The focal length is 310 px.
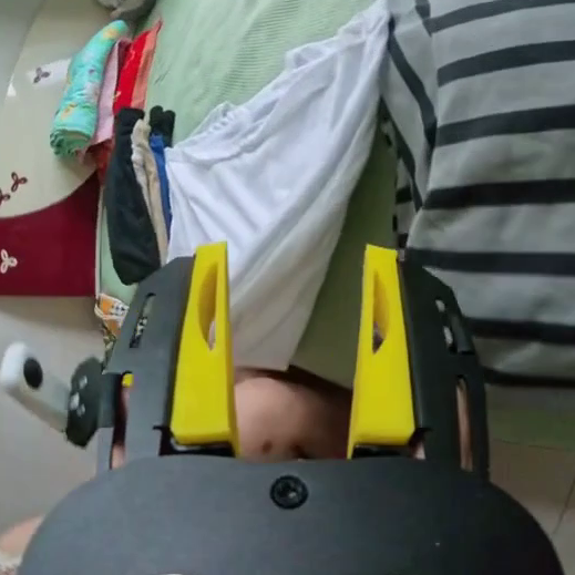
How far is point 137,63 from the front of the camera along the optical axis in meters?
0.878

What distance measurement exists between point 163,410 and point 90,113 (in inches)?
46.56

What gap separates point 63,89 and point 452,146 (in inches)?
61.73

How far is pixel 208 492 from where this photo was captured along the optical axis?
4.8 centimetres

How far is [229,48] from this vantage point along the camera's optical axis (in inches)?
17.38

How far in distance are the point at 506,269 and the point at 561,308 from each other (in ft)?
0.113

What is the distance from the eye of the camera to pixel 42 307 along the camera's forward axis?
1.087 m

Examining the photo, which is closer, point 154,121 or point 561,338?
point 561,338

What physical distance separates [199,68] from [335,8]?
386mm

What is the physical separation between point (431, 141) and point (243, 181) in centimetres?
30.7

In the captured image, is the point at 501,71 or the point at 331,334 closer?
the point at 501,71

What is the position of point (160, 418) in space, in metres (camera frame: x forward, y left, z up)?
(0.065, 0.029, -0.030)

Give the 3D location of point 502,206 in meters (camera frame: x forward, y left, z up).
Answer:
(0.127, -0.106, 0.038)

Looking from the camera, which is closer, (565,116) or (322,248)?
(565,116)

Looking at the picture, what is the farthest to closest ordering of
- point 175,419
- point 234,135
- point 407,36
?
point 234,135 > point 407,36 > point 175,419

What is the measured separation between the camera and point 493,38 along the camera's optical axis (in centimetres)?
10.3

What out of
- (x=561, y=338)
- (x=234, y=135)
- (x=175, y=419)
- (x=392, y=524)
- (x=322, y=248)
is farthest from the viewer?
(x=234, y=135)

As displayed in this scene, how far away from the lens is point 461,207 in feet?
0.463

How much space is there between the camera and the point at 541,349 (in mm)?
124

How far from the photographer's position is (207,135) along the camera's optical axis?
488 millimetres

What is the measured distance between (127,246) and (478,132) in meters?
0.687

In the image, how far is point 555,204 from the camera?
0.108 metres

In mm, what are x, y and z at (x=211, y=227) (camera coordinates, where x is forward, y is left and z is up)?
(484, 124, 95)
